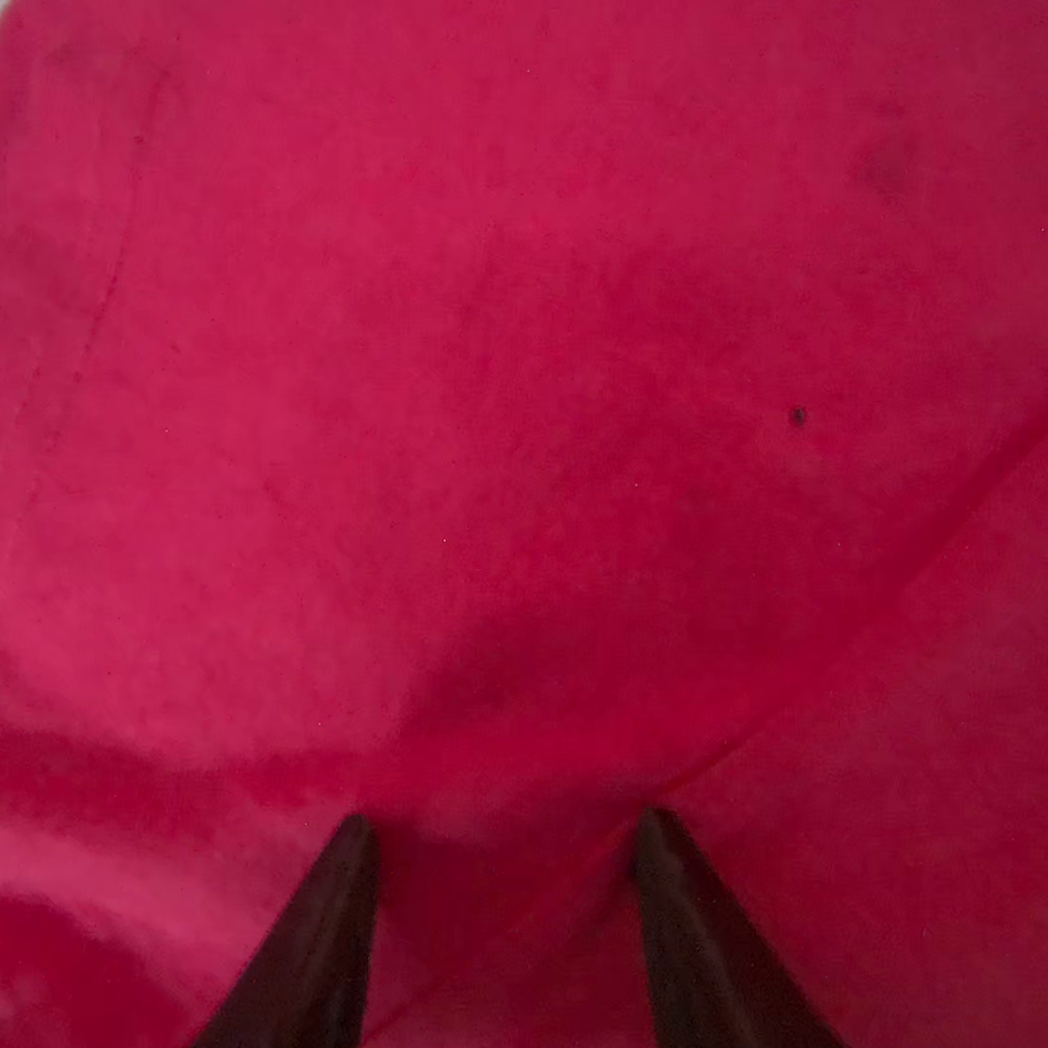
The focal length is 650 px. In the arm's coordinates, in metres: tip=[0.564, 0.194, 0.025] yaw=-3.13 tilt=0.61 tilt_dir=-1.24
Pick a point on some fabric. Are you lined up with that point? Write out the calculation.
Fabric: at (500, 820)
Where the gripper would land if lowered vertically: (497, 842)
Offset right in the image ≈ 0.001 m
Offset up in the image ≈ 0.003 m
Image right, in the arm's axes = (cos(yaw), sin(yaw)) = (cos(-3.13), sin(-3.13)) = (-1.000, -0.012)
Image up, in the arm's axes = (-sin(yaw), cos(yaw)) = (0.012, -1.000)
Move = offset right * image right + offset up * image up = 0.001 * (-1.000, -0.012) + 0.003 * (0.012, -1.000) = (-0.001, -0.003) m
New position = tip + move = (0.564, 0.194) + (-0.001, -0.003) = (0.563, 0.191) m
Distance to move = sqrt((-0.001)^2 + (-0.003)^2) = 0.003 m
Lined up (within 0.02 m)? 0.003 < 0.02, so yes
